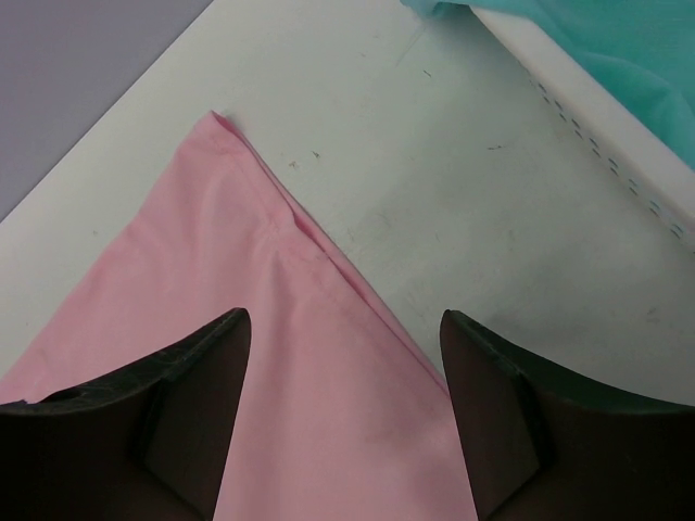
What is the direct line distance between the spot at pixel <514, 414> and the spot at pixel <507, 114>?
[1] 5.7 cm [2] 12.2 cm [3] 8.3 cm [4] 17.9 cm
4
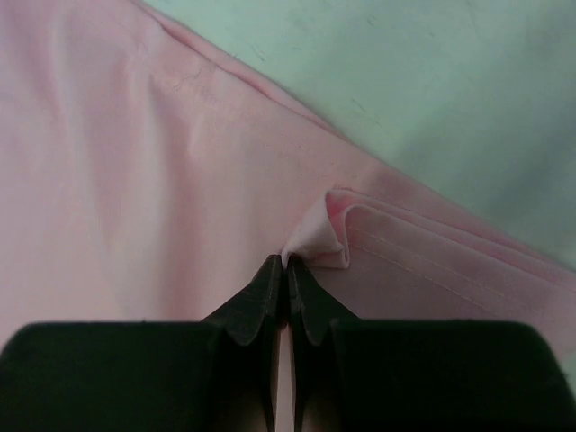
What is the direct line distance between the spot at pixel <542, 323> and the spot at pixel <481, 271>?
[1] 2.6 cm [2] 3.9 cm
1
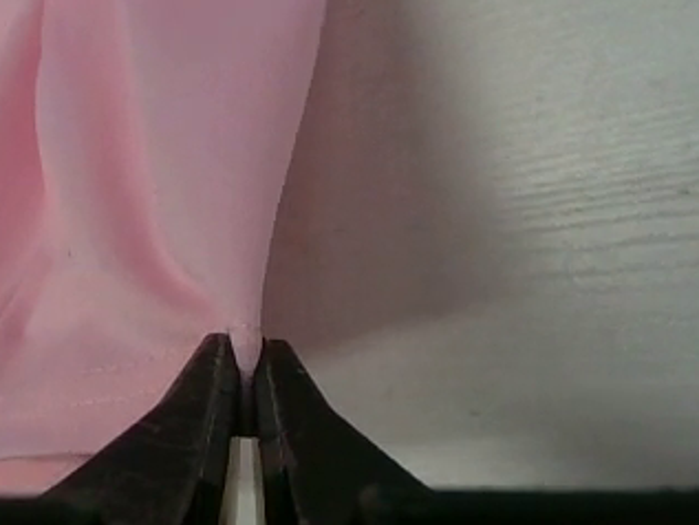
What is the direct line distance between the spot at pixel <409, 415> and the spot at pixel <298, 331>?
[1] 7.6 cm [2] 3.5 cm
2
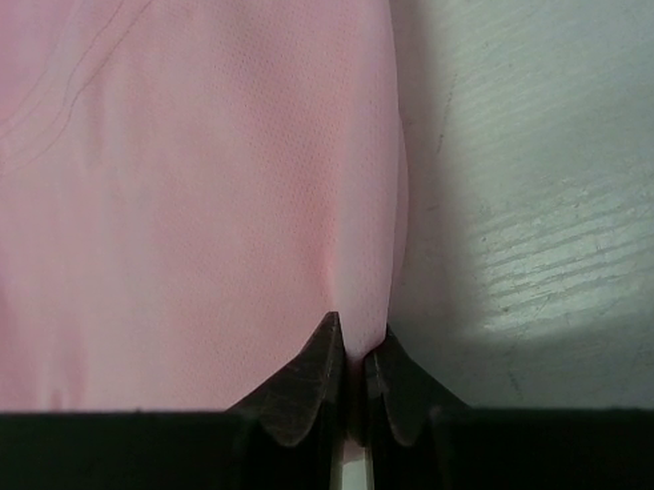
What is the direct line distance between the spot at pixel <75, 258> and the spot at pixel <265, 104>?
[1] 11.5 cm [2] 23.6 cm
1
